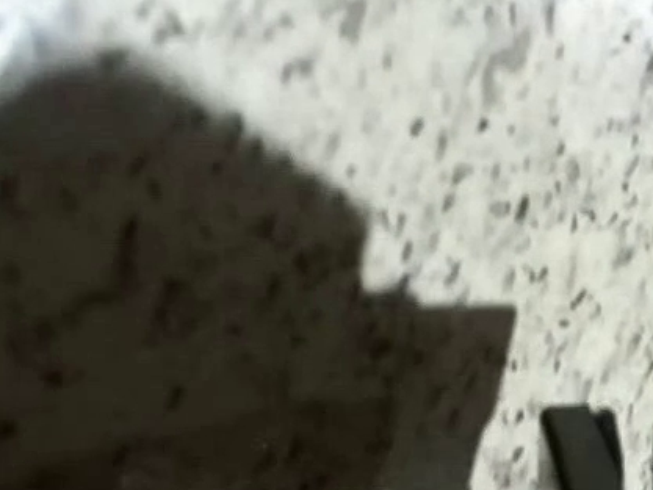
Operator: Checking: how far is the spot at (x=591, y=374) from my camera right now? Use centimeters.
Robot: Roughly 20cm.
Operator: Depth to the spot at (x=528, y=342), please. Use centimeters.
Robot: 18cm or so.
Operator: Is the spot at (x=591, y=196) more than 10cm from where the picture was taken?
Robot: yes
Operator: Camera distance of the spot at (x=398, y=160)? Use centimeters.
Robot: It's roughly 14cm from the lens.
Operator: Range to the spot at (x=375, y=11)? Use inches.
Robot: It's roughly 5in from the lens.
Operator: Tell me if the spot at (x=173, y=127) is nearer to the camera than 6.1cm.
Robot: no
